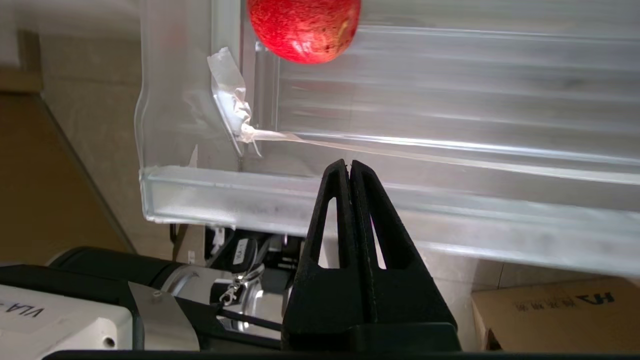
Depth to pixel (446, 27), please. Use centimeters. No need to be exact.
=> 28 cm
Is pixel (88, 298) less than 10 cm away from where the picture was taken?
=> No
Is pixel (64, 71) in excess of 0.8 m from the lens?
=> Yes
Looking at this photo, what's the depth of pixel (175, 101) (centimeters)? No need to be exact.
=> 25 cm
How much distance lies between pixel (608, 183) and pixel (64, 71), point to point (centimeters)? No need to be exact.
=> 158 cm
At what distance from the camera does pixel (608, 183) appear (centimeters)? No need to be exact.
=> 28 cm
